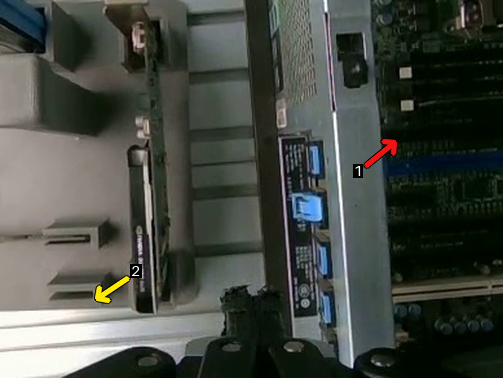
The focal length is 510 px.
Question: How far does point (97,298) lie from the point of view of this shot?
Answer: It's roughly 32.4 centimetres from the lens.

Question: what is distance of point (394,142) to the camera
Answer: Depth: 33.6 centimetres.

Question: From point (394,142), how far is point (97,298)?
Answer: Best guess: 21.7 centimetres.

